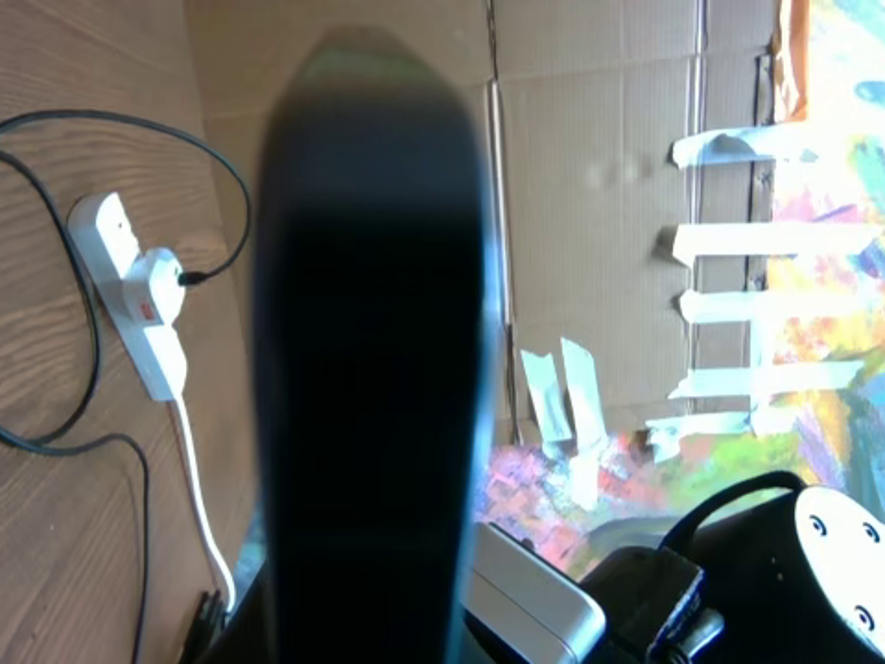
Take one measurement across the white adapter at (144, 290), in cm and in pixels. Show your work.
Actual size ≈ 6.5 cm
Edges: (108, 309), (179, 273)
Apparent size = √((179 - 108)² + (309 - 273)²) = 80 px
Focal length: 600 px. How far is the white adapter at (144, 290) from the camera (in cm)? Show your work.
Depth = focal length · actual size / apparent size = 600 · 6.5 / 80 = 48.8 cm
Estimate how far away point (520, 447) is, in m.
1.08
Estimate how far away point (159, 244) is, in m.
0.65
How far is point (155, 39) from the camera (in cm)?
71.4
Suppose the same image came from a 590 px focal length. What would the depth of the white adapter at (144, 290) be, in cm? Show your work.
Depth = focal length · actual size / apparent size = 590 · 6.5 / 80 = 47.9 cm
